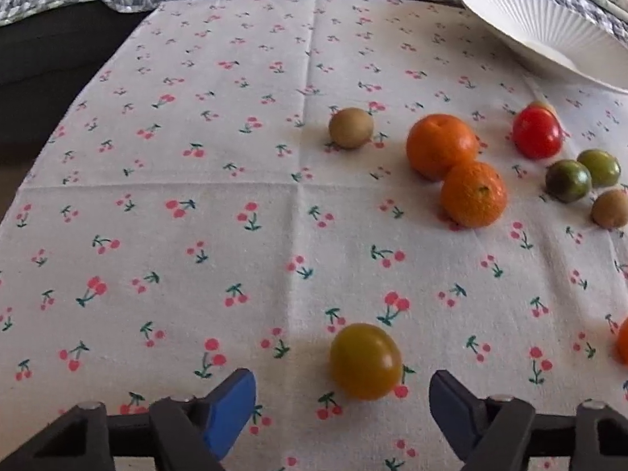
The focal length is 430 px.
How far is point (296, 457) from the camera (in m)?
0.16
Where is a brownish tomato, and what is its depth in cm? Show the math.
Pixel: (364, 359)
Edge pixels: (366, 323), (366, 400)
Size in the image = 400 - 323 = 77 px
Actual size ~ 3.2 cm
Depth = focal length * actual size / size in the image = 430 * 3.2 / 77 = 17.9 cm
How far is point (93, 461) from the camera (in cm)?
6.5
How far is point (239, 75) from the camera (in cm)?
29.8
